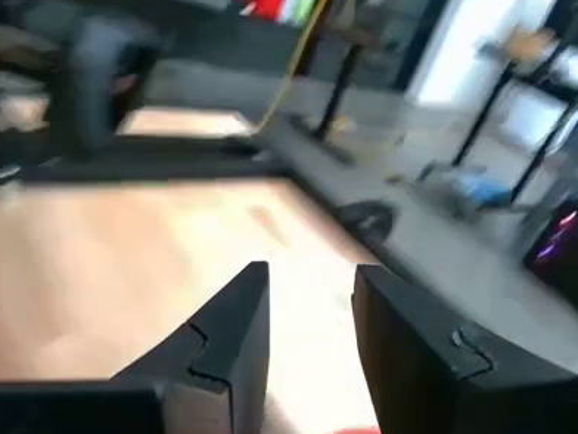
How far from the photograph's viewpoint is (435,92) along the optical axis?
480.7 centimetres

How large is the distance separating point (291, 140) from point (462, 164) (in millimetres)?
1284

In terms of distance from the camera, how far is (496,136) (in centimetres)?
432.2

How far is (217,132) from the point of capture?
60.9cm

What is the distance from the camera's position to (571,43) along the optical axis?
2.57m

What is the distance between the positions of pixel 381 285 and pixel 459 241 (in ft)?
9.10

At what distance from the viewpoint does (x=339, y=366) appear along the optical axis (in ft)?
1.16

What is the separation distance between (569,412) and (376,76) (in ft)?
16.19

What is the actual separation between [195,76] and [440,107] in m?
2.65

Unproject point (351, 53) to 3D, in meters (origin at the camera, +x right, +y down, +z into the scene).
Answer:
(0.371, -0.976, 2.851)

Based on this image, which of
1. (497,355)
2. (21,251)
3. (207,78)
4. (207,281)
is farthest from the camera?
(207,78)

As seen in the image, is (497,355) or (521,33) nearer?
(497,355)

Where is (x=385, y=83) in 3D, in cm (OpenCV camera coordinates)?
(95.7, -133.4, 477.9)

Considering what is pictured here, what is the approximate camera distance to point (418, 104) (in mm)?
4888

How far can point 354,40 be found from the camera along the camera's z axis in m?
2.63

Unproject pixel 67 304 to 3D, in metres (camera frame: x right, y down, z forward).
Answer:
(-0.147, 0.058, 0.313)

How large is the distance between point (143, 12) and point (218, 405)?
73.9 centimetres

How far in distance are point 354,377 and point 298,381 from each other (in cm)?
4.6

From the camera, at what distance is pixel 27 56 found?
216 mm

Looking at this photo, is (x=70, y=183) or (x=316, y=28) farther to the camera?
(x=316, y=28)

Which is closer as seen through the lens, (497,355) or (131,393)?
(131,393)

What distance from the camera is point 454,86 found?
188.11 inches

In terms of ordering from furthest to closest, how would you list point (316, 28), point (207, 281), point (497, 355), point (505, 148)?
point (505, 148) → point (316, 28) → point (207, 281) → point (497, 355)
